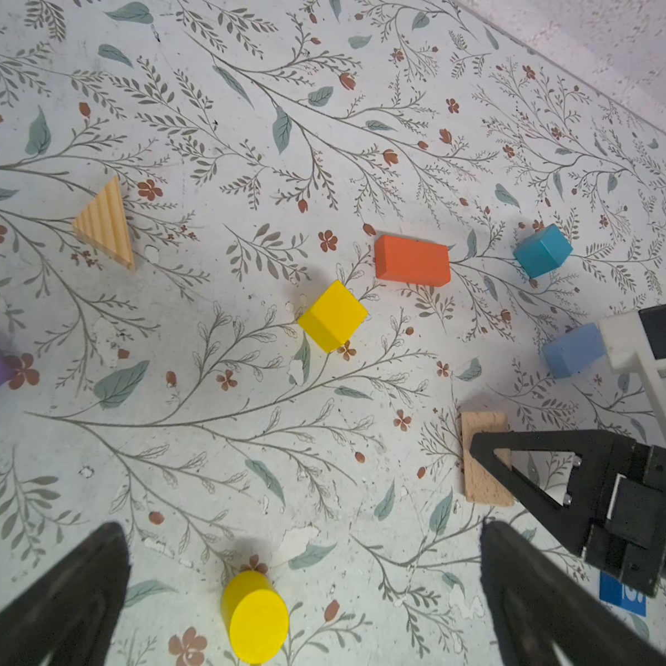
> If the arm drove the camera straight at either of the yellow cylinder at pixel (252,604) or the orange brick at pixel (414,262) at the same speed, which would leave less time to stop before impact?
the yellow cylinder
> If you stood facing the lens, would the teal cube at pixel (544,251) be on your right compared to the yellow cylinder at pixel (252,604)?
no
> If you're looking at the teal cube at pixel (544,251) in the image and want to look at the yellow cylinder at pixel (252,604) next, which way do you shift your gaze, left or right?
left
